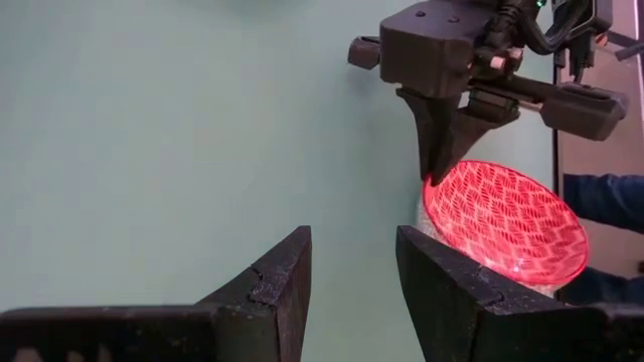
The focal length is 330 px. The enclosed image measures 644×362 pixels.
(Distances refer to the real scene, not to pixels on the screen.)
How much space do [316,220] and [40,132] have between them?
203 millimetres

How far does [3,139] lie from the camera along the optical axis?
0.692 ft

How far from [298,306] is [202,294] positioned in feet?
0.587

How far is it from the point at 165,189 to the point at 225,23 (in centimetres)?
14.8

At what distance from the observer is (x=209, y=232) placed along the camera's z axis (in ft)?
0.788

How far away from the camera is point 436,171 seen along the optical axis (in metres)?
0.238

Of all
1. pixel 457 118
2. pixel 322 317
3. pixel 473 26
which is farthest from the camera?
pixel 322 317

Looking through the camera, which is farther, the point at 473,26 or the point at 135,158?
the point at 135,158

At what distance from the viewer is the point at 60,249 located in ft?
0.687

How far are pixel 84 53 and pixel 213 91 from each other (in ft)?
0.305

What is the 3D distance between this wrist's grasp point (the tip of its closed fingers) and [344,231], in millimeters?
165

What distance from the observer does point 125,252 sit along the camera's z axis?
22.1 cm

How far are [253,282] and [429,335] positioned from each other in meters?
0.047

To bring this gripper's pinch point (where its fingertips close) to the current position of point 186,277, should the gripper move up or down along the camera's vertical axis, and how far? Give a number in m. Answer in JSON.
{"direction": "down", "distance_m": 0.047}

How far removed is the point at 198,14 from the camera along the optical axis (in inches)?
10.52

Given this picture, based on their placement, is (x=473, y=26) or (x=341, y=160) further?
(x=341, y=160)

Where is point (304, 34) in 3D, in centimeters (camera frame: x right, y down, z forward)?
(-1.9, -13.5, 29.4)

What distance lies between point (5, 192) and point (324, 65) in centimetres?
24.9

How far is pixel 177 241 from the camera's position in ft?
0.762

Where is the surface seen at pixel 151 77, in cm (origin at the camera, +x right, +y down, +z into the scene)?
(-13.3, -8.1, 24.7)

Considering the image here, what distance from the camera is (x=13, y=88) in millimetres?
218

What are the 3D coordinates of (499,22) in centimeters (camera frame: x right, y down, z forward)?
(9.9, -9.2, 18.3)

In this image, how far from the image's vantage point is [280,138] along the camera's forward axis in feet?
0.885

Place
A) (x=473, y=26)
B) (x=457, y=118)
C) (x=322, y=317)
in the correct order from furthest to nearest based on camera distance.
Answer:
(x=322, y=317)
(x=457, y=118)
(x=473, y=26)

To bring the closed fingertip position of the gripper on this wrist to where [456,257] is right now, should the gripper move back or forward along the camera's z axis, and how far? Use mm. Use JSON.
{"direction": "back", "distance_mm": 30}

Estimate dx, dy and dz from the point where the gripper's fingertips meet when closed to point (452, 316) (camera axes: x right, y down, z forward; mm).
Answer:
(17, 9, -40)

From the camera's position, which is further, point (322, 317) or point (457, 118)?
point (322, 317)
